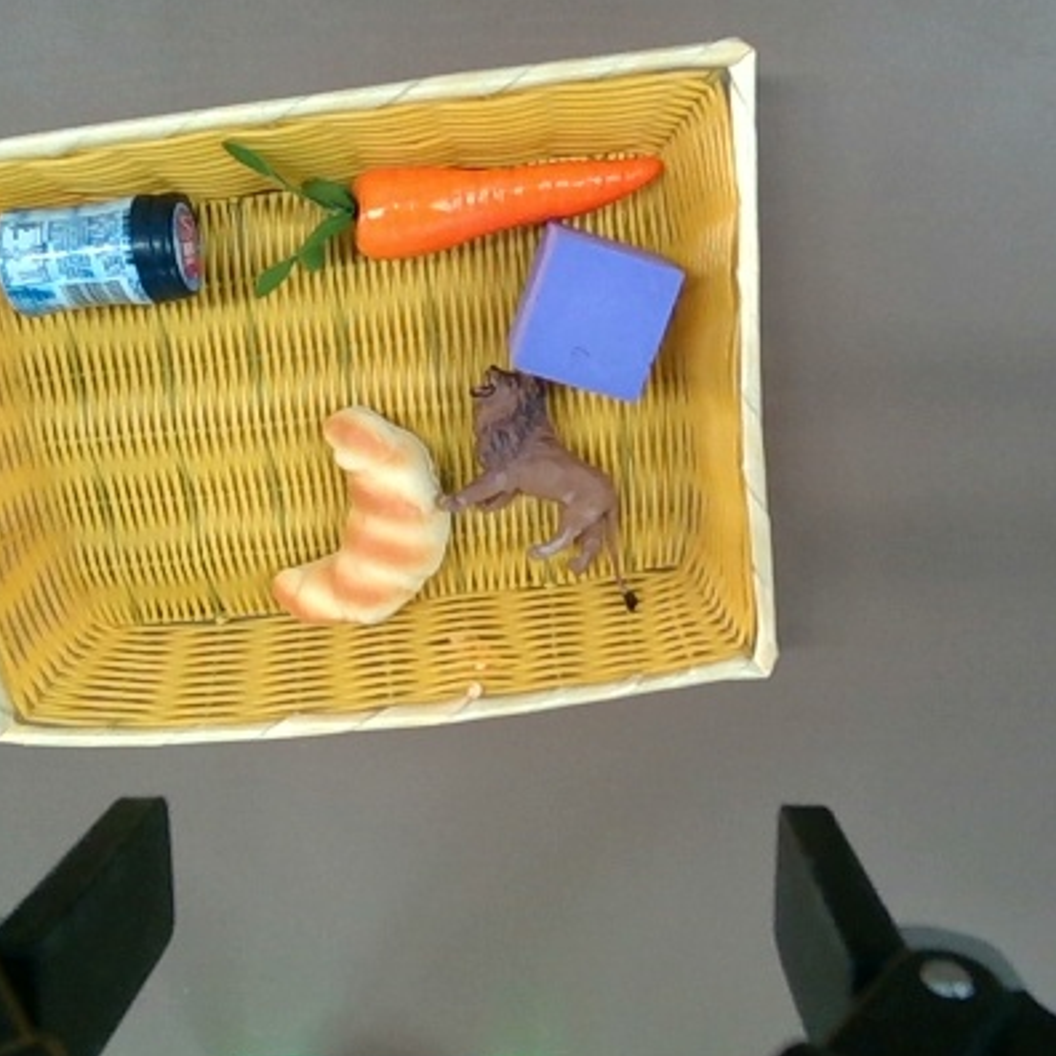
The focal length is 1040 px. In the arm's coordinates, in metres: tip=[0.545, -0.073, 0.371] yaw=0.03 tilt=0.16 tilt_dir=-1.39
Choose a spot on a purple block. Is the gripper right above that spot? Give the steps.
Purple block: at (590, 321)
Spot straight below the gripper: (505, 385)
Gap right in the image ≈ 0.038 m
Gap up in the image ≈ 0.034 m
Image right, in the arm's axes = (cos(yaw), sin(yaw)) = (cos(0.03), sin(0.03)) = (1.000, 0.030)
Image up, in the arm's axes = (-sin(yaw), cos(yaw)) = (-0.030, 1.000)
Move = gap right * image right + gap up * image up = 0.038 * (1.000, 0.030) + 0.034 * (-0.030, 1.000) = (0.037, 0.035) m
New position = tip + move = (0.545, -0.073) + (0.037, 0.035) = (0.582, -0.038) m
Distance to move = sqrt(0.037^2 + 0.035^2) = 0.051 m
Lined up (within 0.02 m)? 0.051 >= 0.02, so no
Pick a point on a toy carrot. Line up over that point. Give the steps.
Toy carrot: at (406, 209)
Spot straight below the gripper: (505, 385)
Gap right in the image ≈ -0.043 m
Gap up in the image ≈ 0.081 m
Image right, in the arm's axes = (cos(yaw), sin(yaw)) = (cos(0.03), sin(0.03)) = (1.000, 0.030)
Image up, in the arm's axes = (-sin(yaw), cos(yaw)) = (-0.030, 1.000)
Move = gap right * image right + gap up * image up = -0.043 * (1.000, 0.030) + 0.081 * (-0.030, 1.000) = (-0.045, 0.080) m
New position = tip + move = (0.545, -0.073) + (-0.045, 0.080) = (0.500, 0.007) m
Distance to move = sqrt((-0.045)^2 + 0.080^2) = 0.092 m
Already lined up (within 0.02 m)? 0.092 >= 0.02, so no
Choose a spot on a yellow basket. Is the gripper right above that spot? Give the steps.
Yellow basket: at (124, 468)
Spot straight below the gripper: (505, 385)
Gap right in the image ≈ -0.196 m
Gap up in the image ≈ -0.046 m
Image right, in the arm's axes = (cos(yaw), sin(yaw)) = (cos(0.03), sin(0.03)) = (1.000, 0.030)
Image up, in the arm's axes = (-sin(yaw), cos(yaw)) = (-0.030, 1.000)
Move = gap right * image right + gap up * image up = -0.196 * (1.000, 0.030) + (-0.046) * (-0.030, 1.000) = (-0.195, -0.052) m
New position = tip + move = (0.545, -0.073) + (-0.195, -0.052) = (0.350, -0.125) m
Distance to move = sqrt((-0.195)^2 + (-0.052)^2) = 0.202 m
Lined up (within 0.02 m)? 0.202 >= 0.02, so no
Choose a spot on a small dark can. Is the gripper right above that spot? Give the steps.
Small dark can: at (124, 249)
Spot straight below the gripper: (505, 385)
Gap right in the image ≈ -0.164 m
Gap up in the image ≈ 0.067 m
Image right, in the arm's axes = (cos(yaw), sin(yaw)) = (cos(0.03), sin(0.03)) = (1.000, 0.030)
Image up, in the arm's axes = (-sin(yaw), cos(yaw)) = (-0.030, 1.000)
Move = gap right * image right + gap up * image up = -0.164 * (1.000, 0.030) + 0.067 * (-0.030, 1.000) = (-0.166, 0.062) m
New position = tip + move = (0.545, -0.073) + (-0.166, 0.062) = (0.379, -0.011) m
Distance to move = sqrt((-0.166)^2 + 0.062^2) = 0.177 m
Lined up (within 0.02 m)? 0.177 >= 0.02, so no
